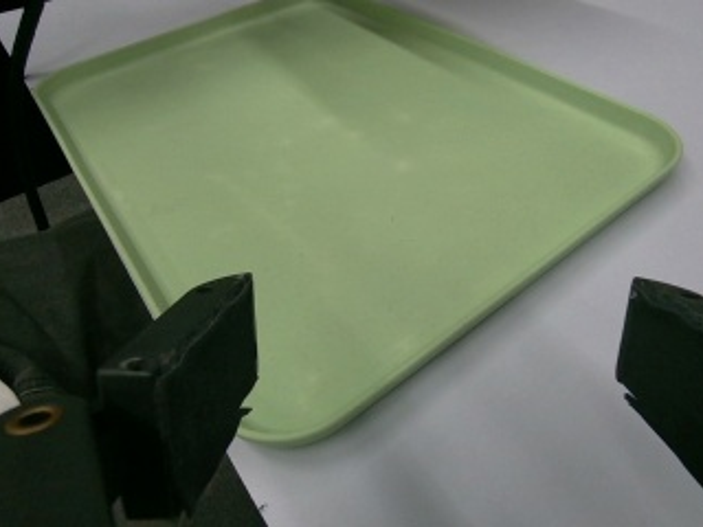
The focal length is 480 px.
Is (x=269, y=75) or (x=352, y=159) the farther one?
(x=269, y=75)

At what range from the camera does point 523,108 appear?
0.29m

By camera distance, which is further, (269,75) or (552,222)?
(269,75)

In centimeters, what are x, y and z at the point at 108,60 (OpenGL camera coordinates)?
(-19.1, 16.1, -39.2)

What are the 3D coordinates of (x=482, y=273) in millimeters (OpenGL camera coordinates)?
(59, -4, -210)

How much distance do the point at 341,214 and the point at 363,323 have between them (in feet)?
0.23

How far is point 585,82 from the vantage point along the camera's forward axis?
0.31 metres

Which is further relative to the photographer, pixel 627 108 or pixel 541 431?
pixel 627 108

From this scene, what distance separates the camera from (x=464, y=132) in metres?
0.28

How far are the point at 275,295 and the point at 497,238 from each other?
0.11m

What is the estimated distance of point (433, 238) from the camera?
22.8 cm

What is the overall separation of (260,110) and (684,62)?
293 millimetres

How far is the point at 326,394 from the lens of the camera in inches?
7.22

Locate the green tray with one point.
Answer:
(365, 187)

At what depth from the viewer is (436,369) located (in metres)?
0.19

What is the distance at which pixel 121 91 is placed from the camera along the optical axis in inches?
14.51

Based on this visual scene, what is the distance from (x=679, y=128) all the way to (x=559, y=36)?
0.441ft

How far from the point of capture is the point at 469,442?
0.543ft
